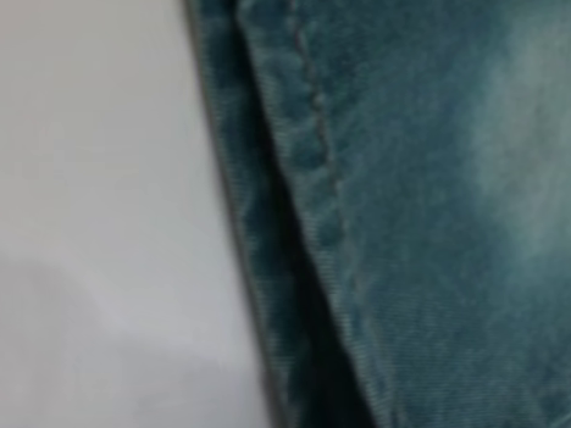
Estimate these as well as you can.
> Of the two, pixel (484,17) and pixel (282,310), which one is farther back?
pixel (484,17)
> Give the depth of pixel (75,259) relative to the camera.
12.9 cm
> depth check: pixel (487,201) beyond pixel (25,79)? Answer yes or no.
yes
